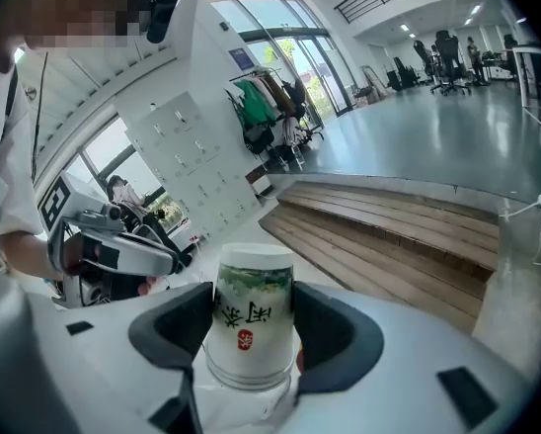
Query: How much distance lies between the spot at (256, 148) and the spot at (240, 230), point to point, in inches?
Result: ~49 in
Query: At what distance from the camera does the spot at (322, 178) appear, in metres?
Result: ~1.45 m
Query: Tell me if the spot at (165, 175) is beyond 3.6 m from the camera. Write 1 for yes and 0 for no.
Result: 0
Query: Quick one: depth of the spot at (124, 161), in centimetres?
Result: ~163 cm
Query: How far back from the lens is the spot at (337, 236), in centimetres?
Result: ~101 cm
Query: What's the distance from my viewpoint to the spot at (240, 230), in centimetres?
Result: ~198 cm
